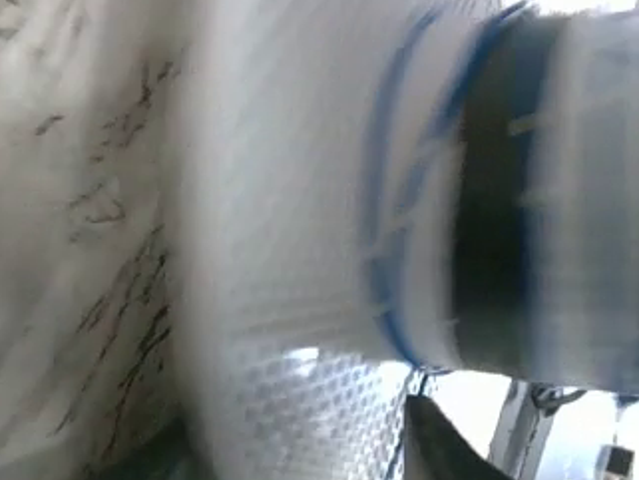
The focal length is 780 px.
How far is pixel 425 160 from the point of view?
0.509ft

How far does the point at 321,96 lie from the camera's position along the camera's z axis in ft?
0.49

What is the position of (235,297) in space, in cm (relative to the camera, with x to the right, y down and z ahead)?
(-1.5, 1.0, 13.9)

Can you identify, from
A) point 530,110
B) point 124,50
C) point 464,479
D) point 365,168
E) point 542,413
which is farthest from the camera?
point 542,413

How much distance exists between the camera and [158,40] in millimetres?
122

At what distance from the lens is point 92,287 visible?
11.8cm

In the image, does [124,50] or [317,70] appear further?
[317,70]

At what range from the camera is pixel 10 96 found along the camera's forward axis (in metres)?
0.10

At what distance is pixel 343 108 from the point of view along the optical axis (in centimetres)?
15.6

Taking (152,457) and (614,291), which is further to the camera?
(614,291)

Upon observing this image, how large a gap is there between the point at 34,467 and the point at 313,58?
0.09 m

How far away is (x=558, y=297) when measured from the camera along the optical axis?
0.455 ft

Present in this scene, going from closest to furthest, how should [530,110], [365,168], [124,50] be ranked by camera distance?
[124,50], [530,110], [365,168]

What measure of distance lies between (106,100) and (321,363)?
0.240 feet

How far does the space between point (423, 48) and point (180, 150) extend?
0.204 ft

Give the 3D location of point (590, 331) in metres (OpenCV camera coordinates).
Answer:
(0.049, 0.017, 0.138)

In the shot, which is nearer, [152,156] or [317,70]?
[152,156]

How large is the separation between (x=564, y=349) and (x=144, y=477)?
8.1 cm

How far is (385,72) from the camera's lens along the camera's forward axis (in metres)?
0.17

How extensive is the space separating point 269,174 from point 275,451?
5.7 cm

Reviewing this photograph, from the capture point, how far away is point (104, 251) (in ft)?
0.39

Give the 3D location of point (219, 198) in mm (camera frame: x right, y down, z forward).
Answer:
(-17, -7, 133)
